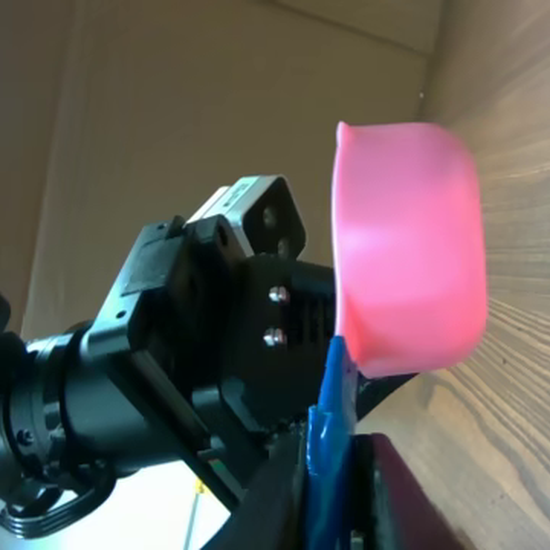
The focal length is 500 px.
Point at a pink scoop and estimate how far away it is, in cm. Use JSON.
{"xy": [408, 237], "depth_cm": 11.0}
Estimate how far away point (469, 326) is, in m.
0.115
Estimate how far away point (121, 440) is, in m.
0.157
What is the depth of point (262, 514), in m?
0.063
